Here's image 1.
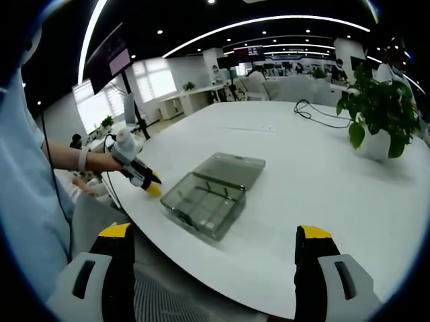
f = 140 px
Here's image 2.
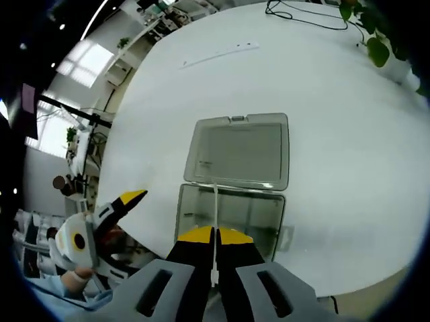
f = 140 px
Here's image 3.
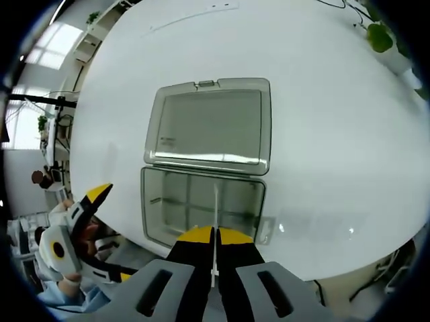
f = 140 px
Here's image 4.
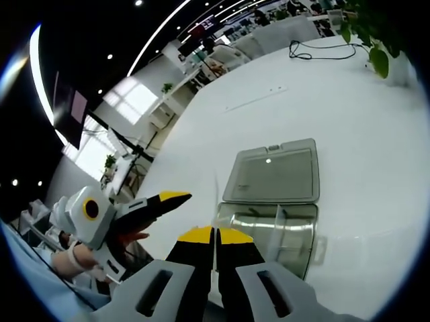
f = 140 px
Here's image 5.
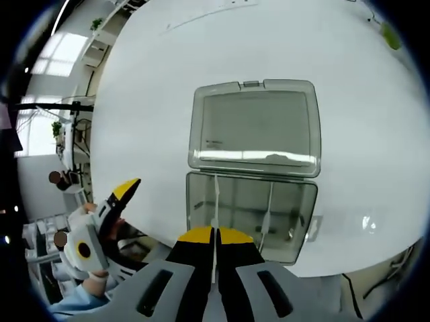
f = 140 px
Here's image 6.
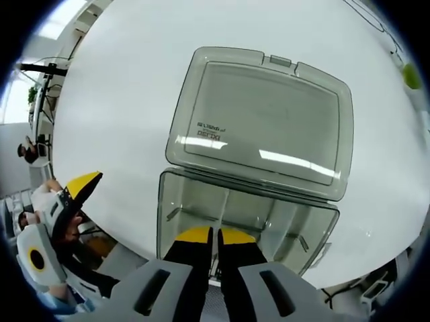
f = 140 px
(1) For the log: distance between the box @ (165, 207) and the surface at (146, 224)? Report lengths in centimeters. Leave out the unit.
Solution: 9.2
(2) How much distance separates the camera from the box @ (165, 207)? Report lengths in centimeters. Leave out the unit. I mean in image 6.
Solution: 12.0
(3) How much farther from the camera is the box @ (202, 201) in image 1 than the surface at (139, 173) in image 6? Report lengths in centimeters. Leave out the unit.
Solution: 16.6
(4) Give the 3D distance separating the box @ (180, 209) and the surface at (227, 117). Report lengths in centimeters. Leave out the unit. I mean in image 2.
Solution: 17.2
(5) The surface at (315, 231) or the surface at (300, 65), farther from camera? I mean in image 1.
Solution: surface at (300, 65)
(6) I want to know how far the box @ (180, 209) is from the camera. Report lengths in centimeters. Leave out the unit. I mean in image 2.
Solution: 22.1
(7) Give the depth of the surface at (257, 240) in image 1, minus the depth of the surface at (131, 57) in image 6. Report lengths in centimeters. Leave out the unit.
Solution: 7.0
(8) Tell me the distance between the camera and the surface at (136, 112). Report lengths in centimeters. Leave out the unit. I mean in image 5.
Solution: 29.1
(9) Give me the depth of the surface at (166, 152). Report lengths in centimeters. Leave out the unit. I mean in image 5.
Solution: 25.5
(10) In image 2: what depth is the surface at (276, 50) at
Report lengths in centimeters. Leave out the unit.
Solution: 25.0
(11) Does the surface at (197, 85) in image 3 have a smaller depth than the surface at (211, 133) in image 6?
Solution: No.
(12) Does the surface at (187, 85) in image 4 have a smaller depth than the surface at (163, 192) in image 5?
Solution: No.
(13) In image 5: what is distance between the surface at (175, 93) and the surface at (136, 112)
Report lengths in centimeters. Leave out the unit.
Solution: 12.6
